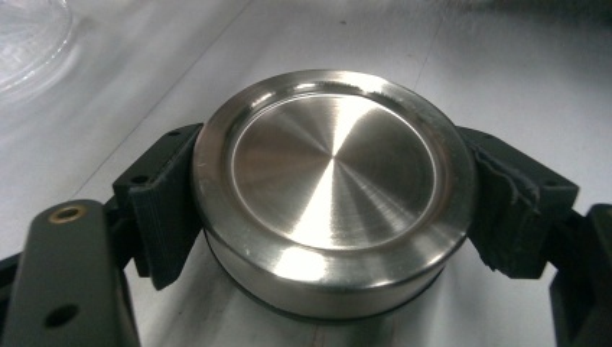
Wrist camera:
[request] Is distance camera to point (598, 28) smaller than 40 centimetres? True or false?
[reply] True
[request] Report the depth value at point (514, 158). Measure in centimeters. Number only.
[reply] 8.2
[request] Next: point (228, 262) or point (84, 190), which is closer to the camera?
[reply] point (228, 262)
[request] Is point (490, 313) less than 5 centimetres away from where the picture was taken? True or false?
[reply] False
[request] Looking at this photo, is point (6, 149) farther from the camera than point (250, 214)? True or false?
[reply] True
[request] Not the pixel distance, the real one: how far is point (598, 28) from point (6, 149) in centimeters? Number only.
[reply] 28.3
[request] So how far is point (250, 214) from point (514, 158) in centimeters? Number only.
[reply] 7.0
